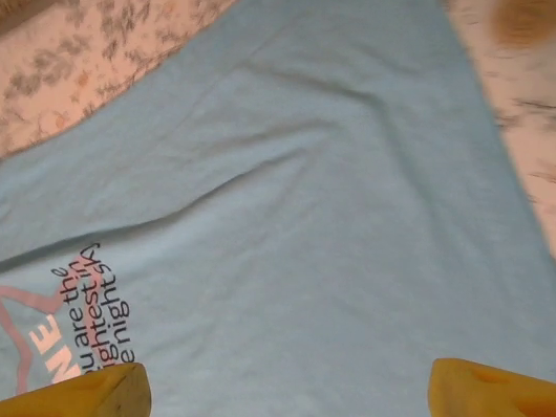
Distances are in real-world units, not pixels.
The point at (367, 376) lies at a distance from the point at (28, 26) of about 16.2 inches.
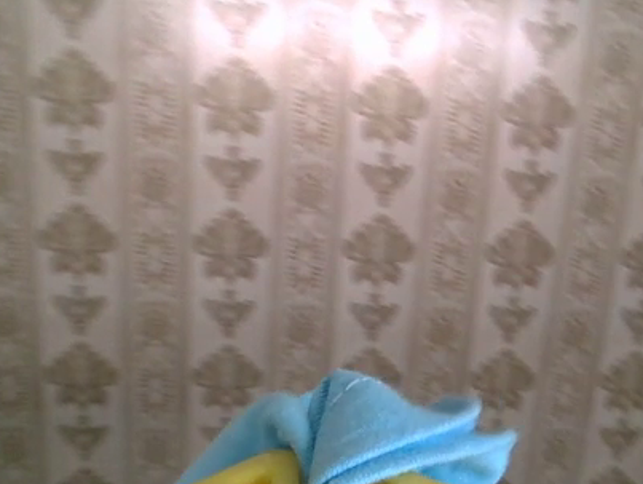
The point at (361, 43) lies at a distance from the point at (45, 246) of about 13.4 inches.
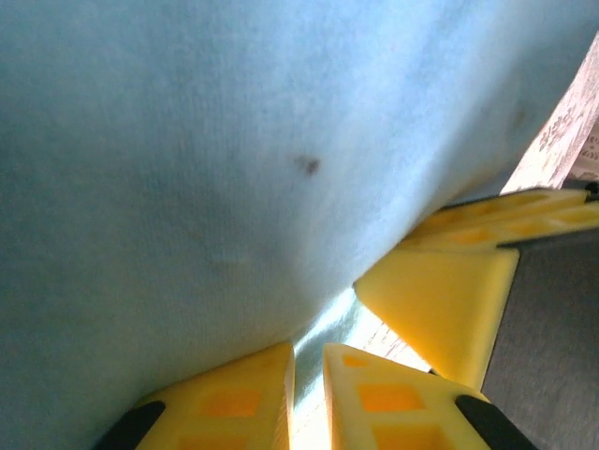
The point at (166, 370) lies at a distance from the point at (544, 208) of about 4.0 inches.
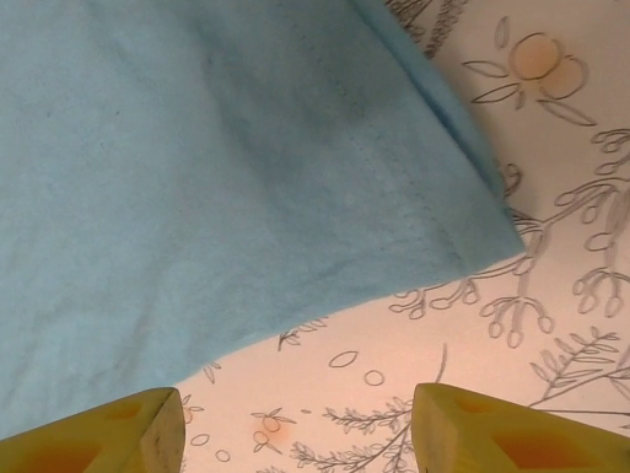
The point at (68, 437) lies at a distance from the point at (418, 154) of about 3.9 inches.
